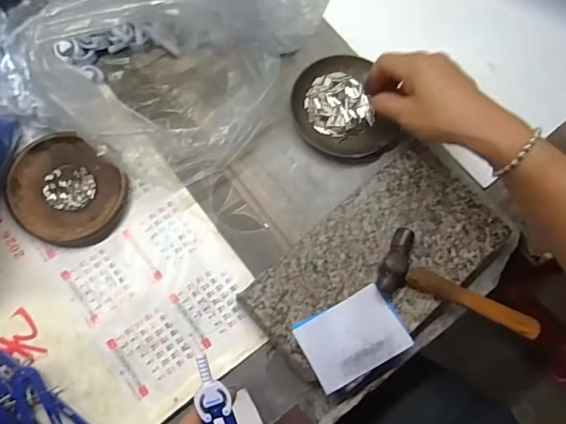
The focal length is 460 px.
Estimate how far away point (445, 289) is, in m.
0.415
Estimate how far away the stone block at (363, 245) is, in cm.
44.7
